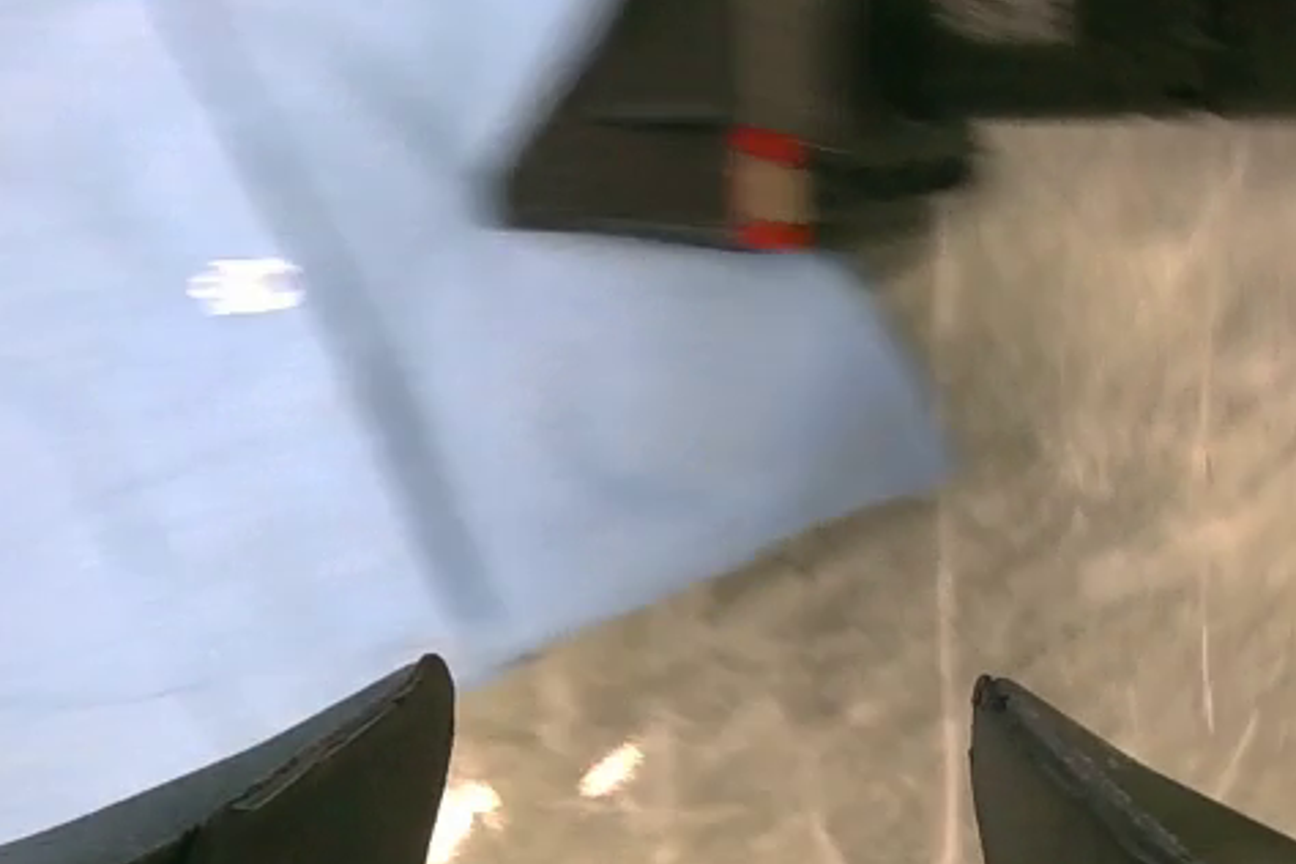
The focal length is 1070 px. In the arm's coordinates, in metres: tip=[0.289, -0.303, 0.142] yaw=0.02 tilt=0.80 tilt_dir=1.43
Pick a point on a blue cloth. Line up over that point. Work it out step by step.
Blue cloth: at (173, 520)
Where the gripper would land: (650, 589)
Error right in the picture ≈ -0.116 m
Error up in the picture ≈ 0.017 m
Picture right, in the arm's axes = (cos(yaw), sin(yaw)) = (cos(0.02), sin(0.02)) = (1.000, 0.020)
Picture up, in the arm's axes = (-sin(yaw), cos(yaw)) = (-0.020, 1.000)
Move = error right × picture right + error up × picture up = -0.116 × (1.000, 0.020) + 0.017 × (-0.020, 1.000) = (-0.116, 0.015) m
New position = tip + move = (0.289, -0.303) + (-0.116, 0.015) = (0.173, -0.288) m
Length of the move = √((-0.116)² + 0.015²) = 0.117 m
Lined up before moving (within 0.02 m)? 0.117 ≥ 0.02, so no
